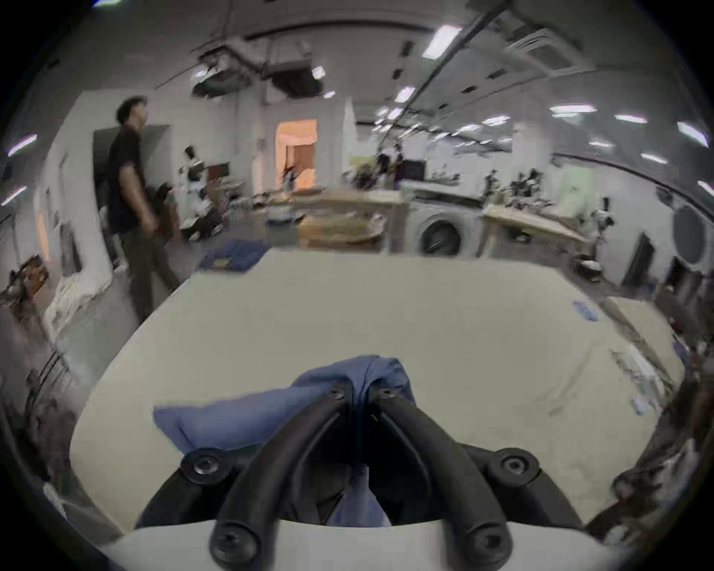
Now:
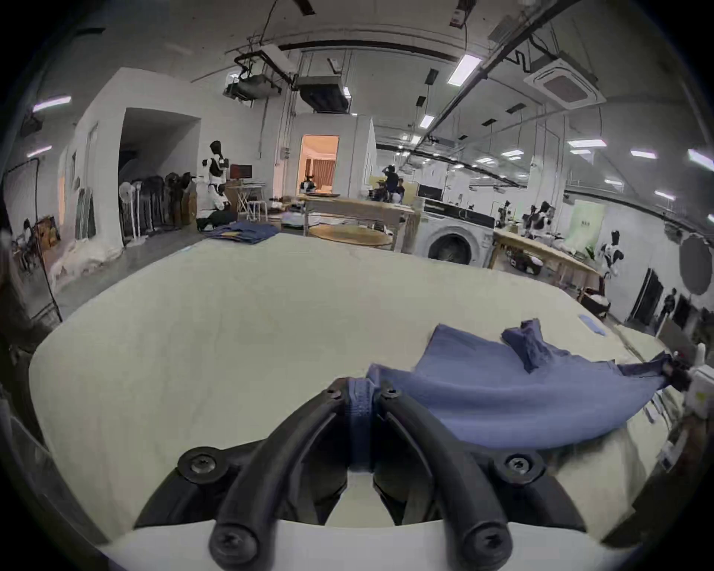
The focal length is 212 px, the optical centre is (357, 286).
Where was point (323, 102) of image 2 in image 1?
[296, 87]
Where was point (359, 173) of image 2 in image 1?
[340, 155]
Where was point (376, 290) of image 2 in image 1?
[376, 315]
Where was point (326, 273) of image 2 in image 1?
[325, 300]
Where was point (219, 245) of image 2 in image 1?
[213, 276]
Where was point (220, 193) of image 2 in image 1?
[200, 198]
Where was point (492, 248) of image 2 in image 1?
[483, 228]
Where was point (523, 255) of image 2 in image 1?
[514, 227]
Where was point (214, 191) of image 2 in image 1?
[193, 198]
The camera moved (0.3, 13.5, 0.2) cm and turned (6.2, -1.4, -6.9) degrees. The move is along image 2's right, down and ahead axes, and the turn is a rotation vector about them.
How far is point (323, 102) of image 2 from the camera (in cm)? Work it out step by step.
In image 1: (296, 87)
Lens distortion: too large to triangulate
Depth ≈ 400.5 cm
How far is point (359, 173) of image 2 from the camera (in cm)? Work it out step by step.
In image 1: (340, 155)
Lens distortion: too large to triangulate
Depth ≈ 550.9 cm
